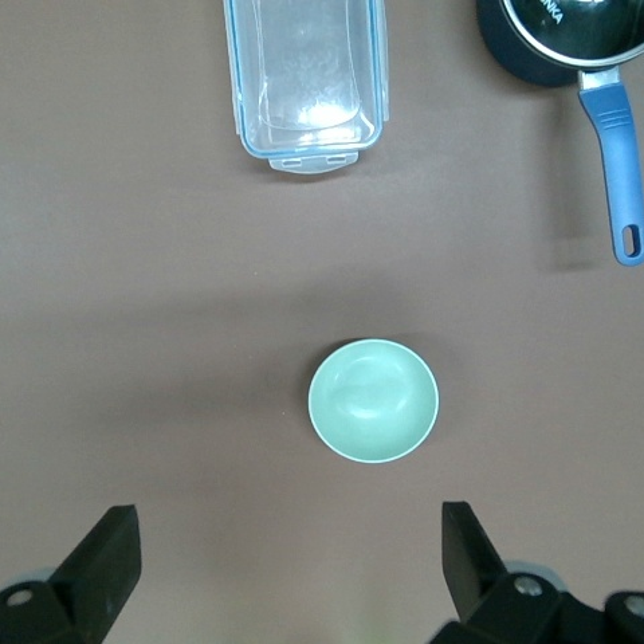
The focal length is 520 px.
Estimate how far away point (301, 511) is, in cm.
62.3
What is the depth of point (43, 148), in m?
0.551
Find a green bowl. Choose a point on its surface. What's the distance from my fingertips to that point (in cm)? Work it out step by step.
Where the fingertips would meet: at (291, 513), depth ≈ 16.4 cm
Green bowl: at (373, 392), depth ≈ 58.8 cm
Forward = object depth − fingertip depth = 58.8 − 16.4 = 42.4 cm
Right of the fingertips ≈ 6.5 cm
Down from the fingertips ≈ 1.8 cm
Straight-line distance = √(forward² + right² + down²) = √(42.4² + 6.5² + 1.8²) = 42.9 cm
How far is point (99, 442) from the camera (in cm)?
61.2
